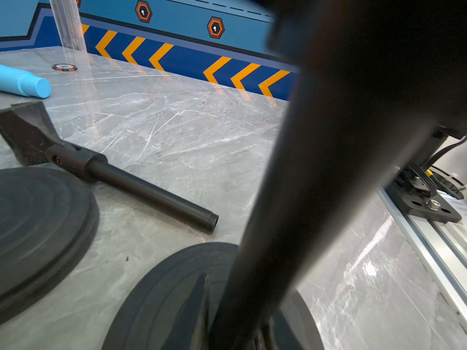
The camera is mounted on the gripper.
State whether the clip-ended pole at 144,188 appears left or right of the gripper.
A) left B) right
A) left
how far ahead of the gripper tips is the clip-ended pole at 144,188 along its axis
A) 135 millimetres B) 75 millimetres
B) 75 millimetres
